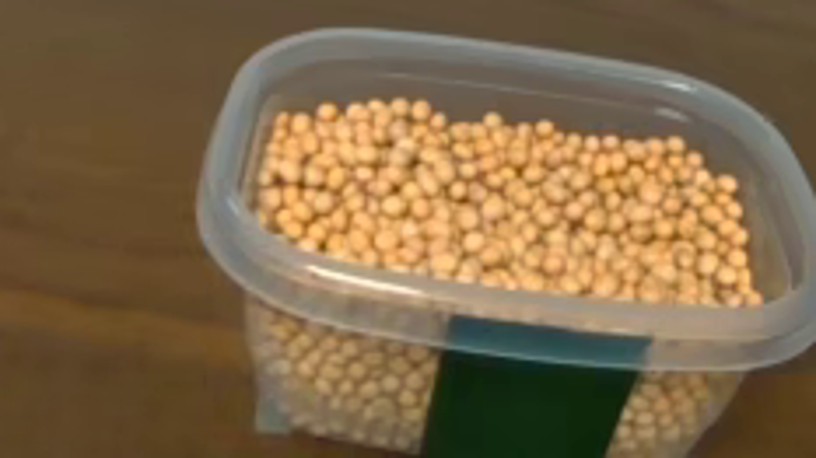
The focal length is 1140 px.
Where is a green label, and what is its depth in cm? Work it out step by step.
Pixel: (523, 414)
Endpoints: (440, 377), (616, 421)
Apparent size = √((616 - 440)² + (421 - 377)²) = 181 px
Physical size ≈ 4.5 cm
Depth = focal length · physical size / apparent size = 1140 · 4.5 / 181 = 28.3 cm
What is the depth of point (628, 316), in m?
0.253
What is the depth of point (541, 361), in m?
0.254
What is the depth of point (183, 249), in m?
0.358
